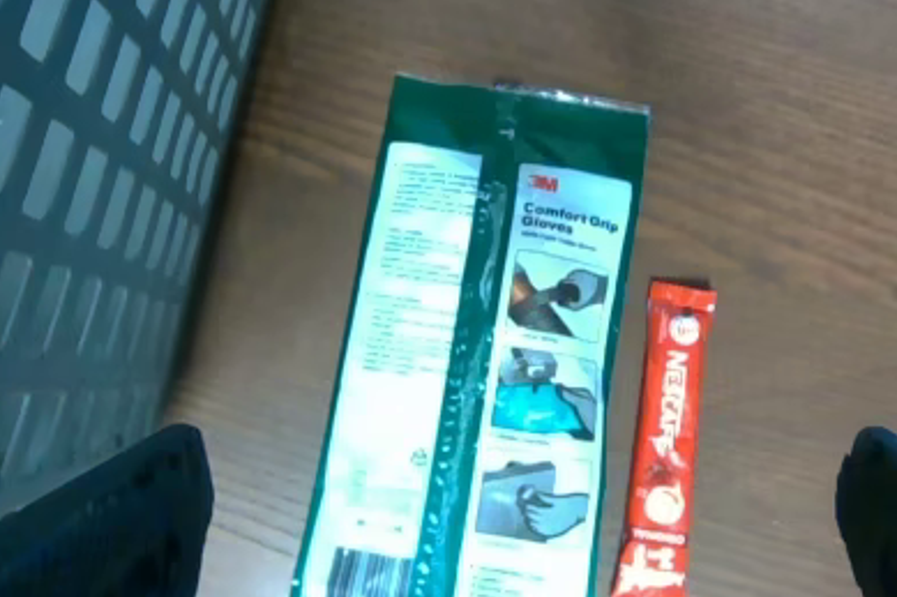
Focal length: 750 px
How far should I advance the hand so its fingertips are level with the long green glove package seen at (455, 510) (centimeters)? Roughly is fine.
Only counting the approach direction, the long green glove package seen at (455, 510) is forward of the fingertip plane by 17 cm.
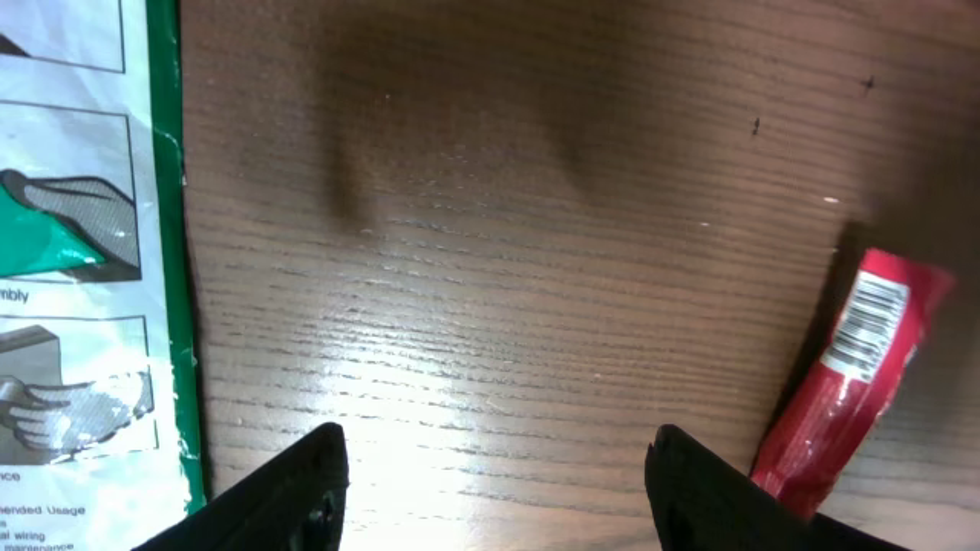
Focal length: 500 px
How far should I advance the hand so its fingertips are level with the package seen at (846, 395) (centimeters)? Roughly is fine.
Only counting the approach direction, the package seen at (846, 395) is forward of the fingertip plane by 6 cm.
